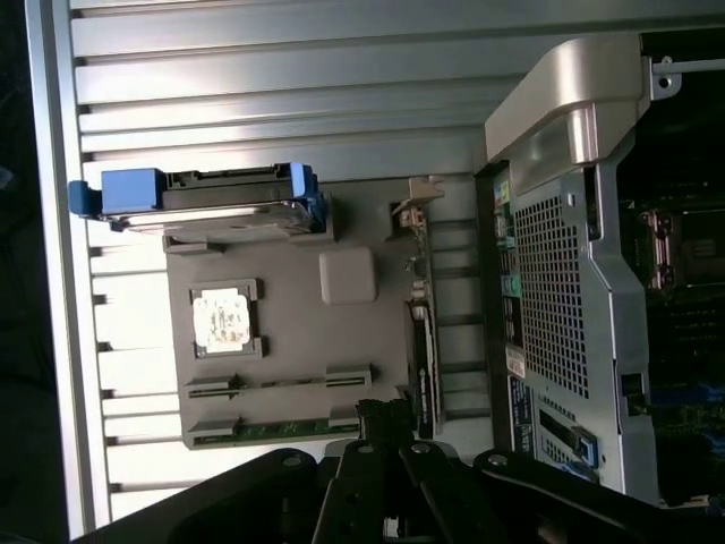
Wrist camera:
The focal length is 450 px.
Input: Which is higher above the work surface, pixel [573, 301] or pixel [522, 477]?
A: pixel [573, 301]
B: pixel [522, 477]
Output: B
